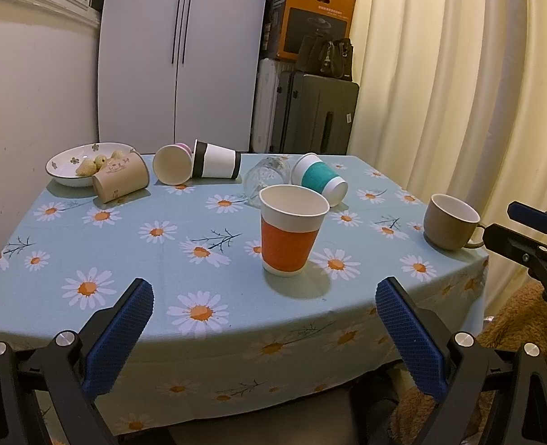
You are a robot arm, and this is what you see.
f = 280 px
Input: How far back from the lens is the pink cup seen at (174, 164)?
Output: 47.8 centimeters
Input: From the pink cup seen at (174, 164), how far is the orange-sleeved paper cup seen at (291, 231)?
Output: 29.8 centimeters
Input: Work out how far the beige mug seen at (450, 221) is from the camera's viewpoint.
Output: 38.0 centimeters
Input: Where along the depth axis is the orange-sleeved paper cup seen at (291, 231), counting from the camera?
Output: 28.8 centimeters
Input: which one is more distant the teal-sleeved cup seen at (319, 178) or the blue daisy cloth seen at (157, 263)
Output: the teal-sleeved cup
Input: Tell which is farther away: the tan cup seen at (120, 177) or the spot at (405, 54).
Output: the spot at (405, 54)
Input: Which is closer to where the photo was taken from, the spot at (496, 257) or the white bowl seen at (62, 168)?
Output: the white bowl seen at (62, 168)
Input: depth of the black-banded white cup seen at (217, 166)
Output: 50.9 centimeters
